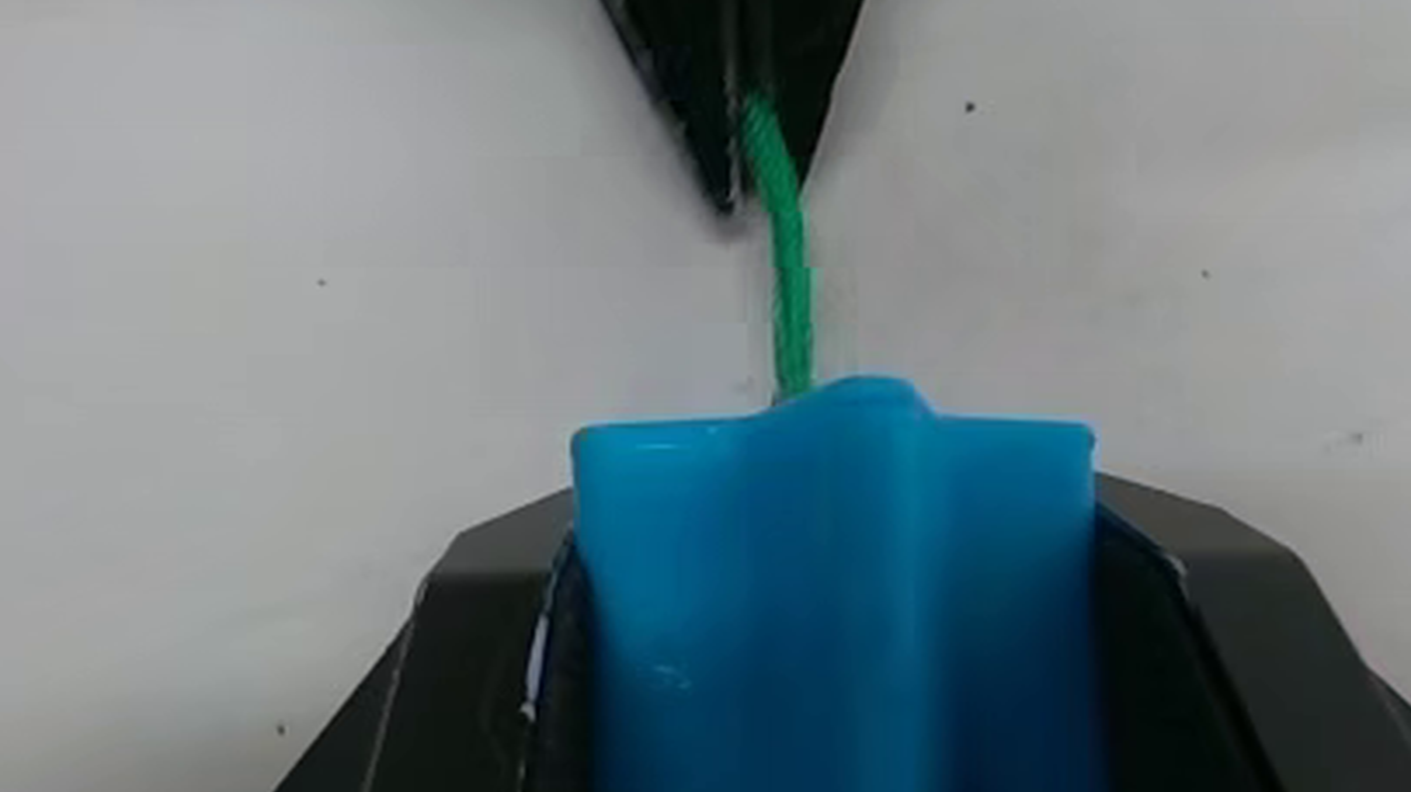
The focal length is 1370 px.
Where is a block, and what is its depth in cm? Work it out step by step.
Pixel: (842, 661)
Edge pixels: (601, 665), (1094, 642)
Apparent size = √((1094 − 601)² + (665 − 642)²) = 494 px
True size ≈ 2.9 cm
Distance = focal length × true size ÷ apparent size = 1370 × 2.9 ÷ 494 = 8.0 cm
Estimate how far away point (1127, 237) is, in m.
0.110
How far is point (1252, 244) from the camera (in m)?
0.111
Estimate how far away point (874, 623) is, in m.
0.075
